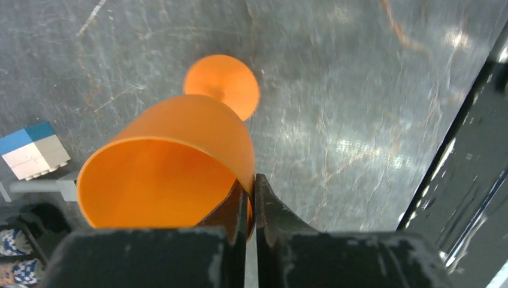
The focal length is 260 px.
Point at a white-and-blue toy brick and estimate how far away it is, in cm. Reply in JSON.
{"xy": [34, 154], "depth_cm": 32.8}
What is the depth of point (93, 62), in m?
0.299
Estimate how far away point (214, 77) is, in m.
0.248
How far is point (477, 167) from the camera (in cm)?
25.9
